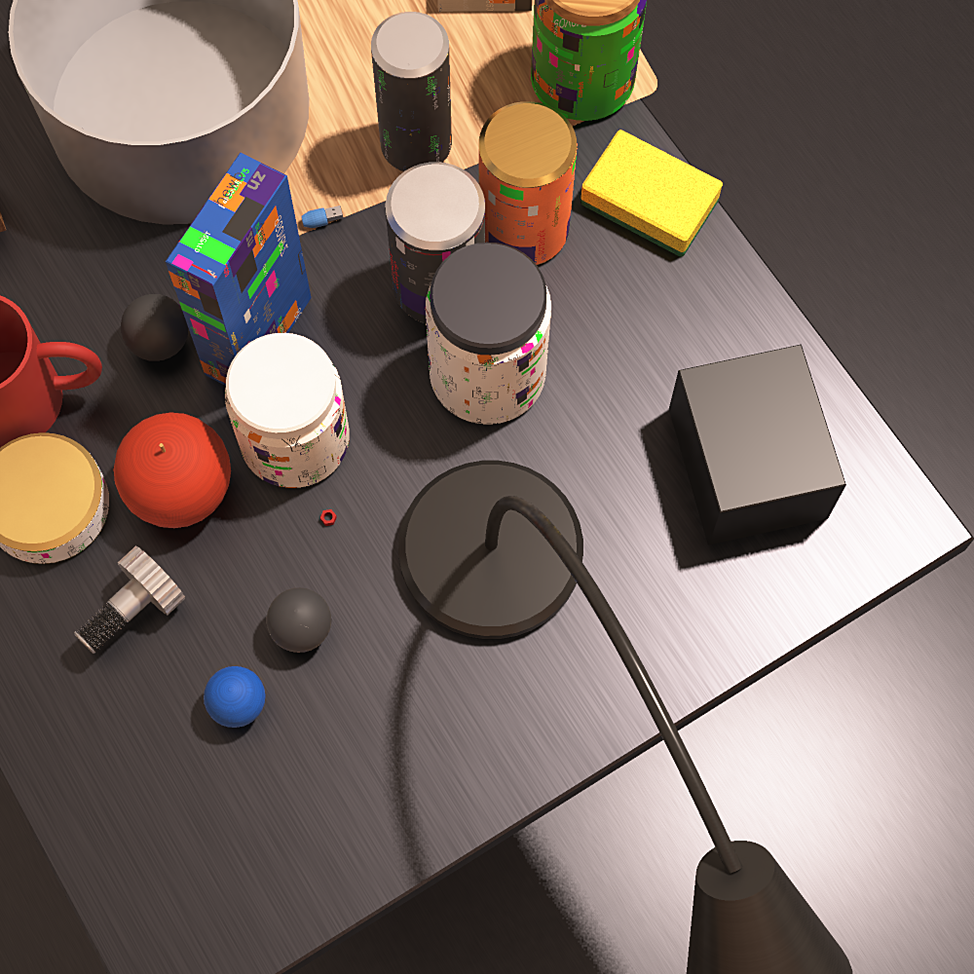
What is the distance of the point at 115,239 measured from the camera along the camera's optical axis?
131.8cm

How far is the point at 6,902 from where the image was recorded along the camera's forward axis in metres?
2.01

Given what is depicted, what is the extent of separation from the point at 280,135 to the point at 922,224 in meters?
1.24

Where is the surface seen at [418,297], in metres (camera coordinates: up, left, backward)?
(0.131, 0.048, -1.255)

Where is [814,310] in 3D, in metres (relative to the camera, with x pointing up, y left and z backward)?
(0.221, -0.410, -2.265)

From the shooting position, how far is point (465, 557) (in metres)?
1.22

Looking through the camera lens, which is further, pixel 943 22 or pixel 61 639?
pixel 943 22

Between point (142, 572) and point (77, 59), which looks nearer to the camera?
point (142, 572)

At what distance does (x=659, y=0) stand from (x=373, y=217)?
1.23 metres

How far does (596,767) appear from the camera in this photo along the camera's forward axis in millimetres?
1184

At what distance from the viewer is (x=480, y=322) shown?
1155 mm

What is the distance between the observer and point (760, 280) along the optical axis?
130.8cm

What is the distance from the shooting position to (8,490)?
1213 millimetres

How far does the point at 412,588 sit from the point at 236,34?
46.5cm

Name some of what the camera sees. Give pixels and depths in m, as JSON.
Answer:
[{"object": "ball", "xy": [298, 619], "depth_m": 1.175}]

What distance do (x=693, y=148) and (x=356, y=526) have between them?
125.0cm

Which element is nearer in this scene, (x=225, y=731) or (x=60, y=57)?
(x=225, y=731)

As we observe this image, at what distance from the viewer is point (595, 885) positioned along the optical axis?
201.6 cm
